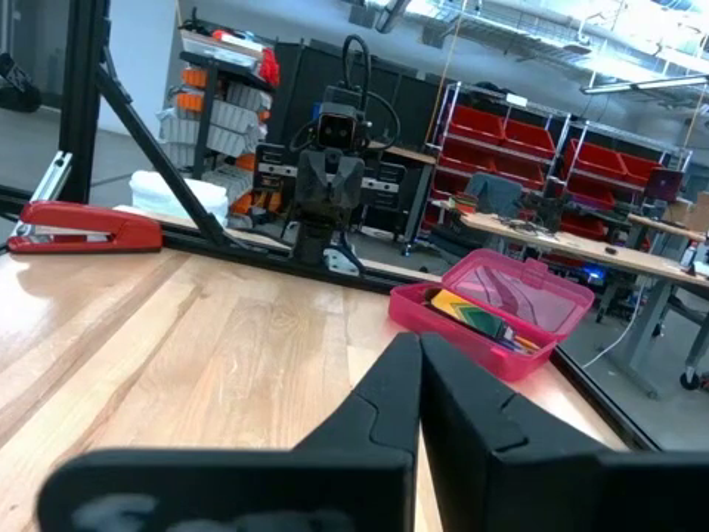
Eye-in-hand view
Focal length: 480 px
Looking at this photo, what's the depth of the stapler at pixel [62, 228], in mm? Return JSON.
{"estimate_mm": 600}
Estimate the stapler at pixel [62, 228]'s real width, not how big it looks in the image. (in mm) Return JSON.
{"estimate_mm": 59}
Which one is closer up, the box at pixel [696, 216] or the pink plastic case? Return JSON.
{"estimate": "pink plastic case"}
